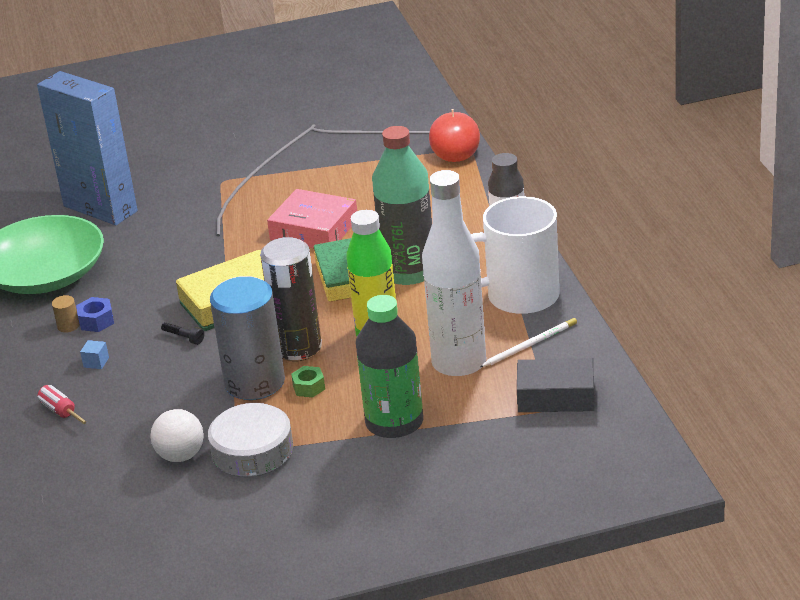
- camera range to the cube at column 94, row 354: 6.6 ft.
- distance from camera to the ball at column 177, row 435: 6.1 ft.
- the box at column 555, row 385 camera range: 6.2 ft.
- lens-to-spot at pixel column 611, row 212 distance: 12.5 ft.
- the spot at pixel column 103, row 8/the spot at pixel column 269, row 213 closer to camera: The spot at pixel column 269, row 213.
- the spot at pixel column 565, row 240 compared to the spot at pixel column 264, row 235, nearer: The spot at pixel column 264, row 235.
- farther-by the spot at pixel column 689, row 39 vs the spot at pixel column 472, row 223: 6.1 ft.
